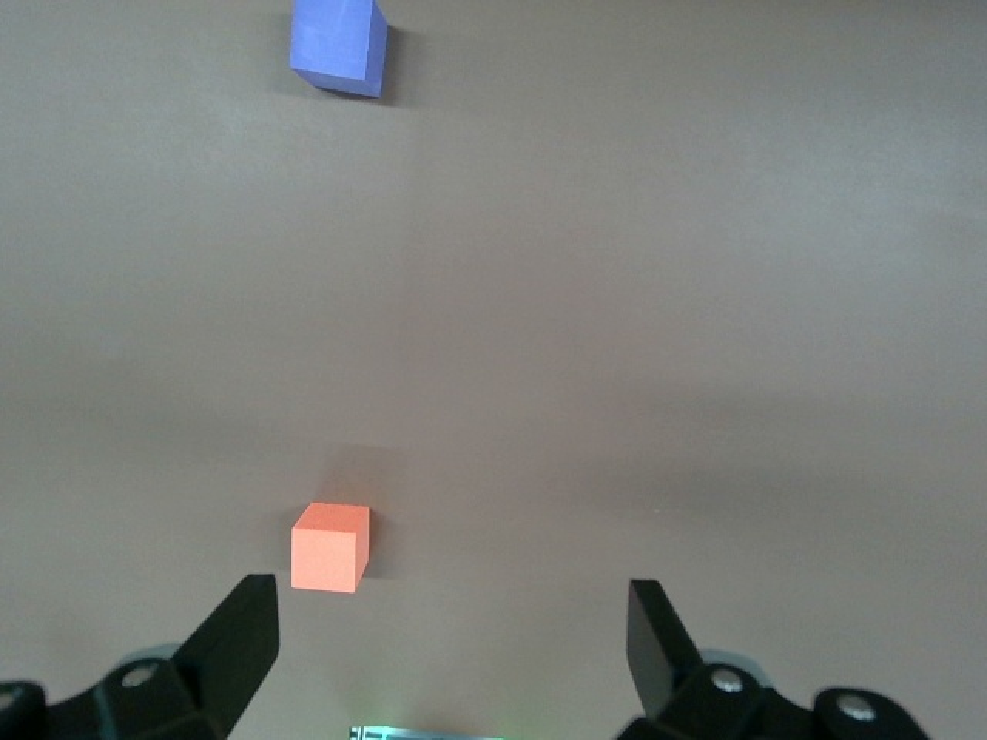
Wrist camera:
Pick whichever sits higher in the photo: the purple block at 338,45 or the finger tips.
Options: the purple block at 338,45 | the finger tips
the purple block at 338,45
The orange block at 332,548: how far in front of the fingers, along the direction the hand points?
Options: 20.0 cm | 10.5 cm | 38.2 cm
38.2 cm
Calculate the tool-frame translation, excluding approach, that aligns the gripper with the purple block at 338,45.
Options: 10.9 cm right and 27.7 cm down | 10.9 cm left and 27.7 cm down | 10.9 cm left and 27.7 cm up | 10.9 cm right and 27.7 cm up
10.9 cm left and 27.7 cm up
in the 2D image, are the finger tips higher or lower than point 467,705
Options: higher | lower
higher
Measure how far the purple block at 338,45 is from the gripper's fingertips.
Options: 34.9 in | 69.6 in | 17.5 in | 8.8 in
17.5 in
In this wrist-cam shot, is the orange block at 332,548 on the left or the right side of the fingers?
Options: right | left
left
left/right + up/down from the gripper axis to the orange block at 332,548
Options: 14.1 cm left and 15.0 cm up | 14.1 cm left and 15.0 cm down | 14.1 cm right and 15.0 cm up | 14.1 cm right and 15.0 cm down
14.1 cm left and 15.0 cm down
